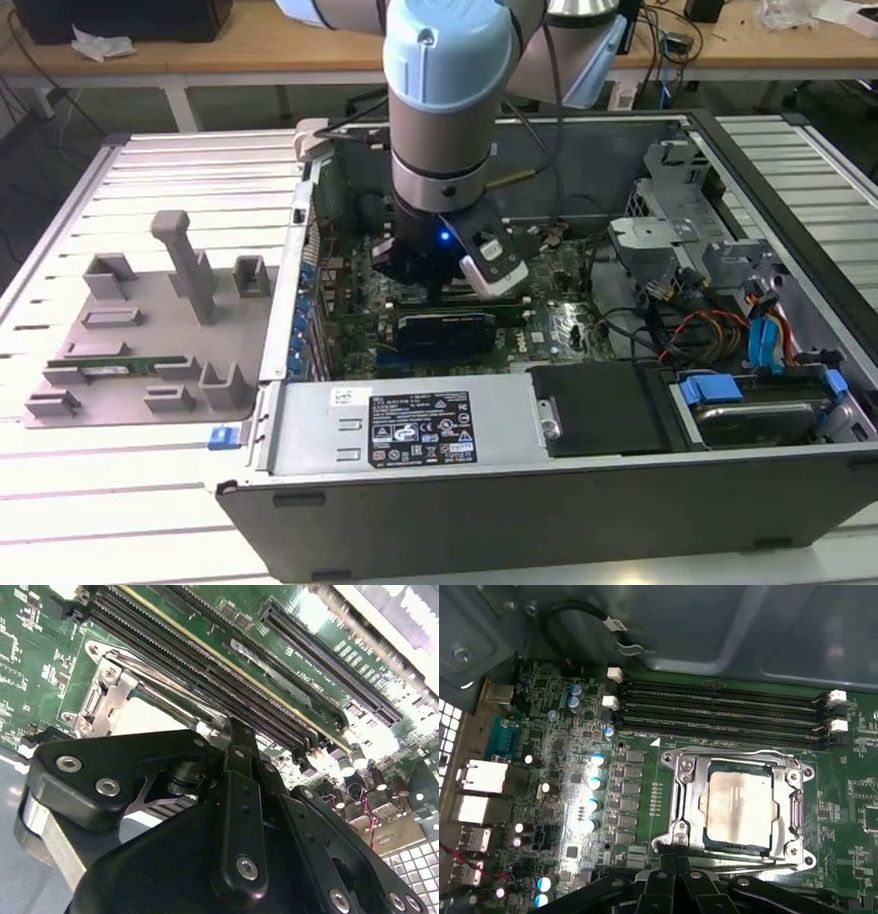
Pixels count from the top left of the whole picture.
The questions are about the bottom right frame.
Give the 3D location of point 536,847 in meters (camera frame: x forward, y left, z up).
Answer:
(0.163, 0.073, -0.057)

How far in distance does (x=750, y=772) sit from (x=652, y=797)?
6.7 centimetres

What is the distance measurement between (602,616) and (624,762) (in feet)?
0.296

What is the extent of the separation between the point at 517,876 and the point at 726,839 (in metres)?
0.126

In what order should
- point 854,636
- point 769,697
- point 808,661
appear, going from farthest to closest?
point 769,697 → point 808,661 → point 854,636

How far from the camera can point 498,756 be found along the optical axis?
0.180m

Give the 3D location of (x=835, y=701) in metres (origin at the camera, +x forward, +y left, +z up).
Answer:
(0.179, -0.119, 0.035)

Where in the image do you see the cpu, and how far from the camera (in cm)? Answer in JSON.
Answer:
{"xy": [738, 803], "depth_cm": 17.2}

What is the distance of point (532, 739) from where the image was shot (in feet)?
0.617

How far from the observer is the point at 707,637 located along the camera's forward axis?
6.42 inches

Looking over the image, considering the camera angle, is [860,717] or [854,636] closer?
[854,636]

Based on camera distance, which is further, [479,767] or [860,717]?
[860,717]

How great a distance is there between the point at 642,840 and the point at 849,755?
15.4cm

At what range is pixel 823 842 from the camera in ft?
0.573

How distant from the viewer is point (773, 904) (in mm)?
97

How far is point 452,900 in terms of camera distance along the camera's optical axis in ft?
0.490

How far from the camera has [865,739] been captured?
0.190 meters

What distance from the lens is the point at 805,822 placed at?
0.177 metres
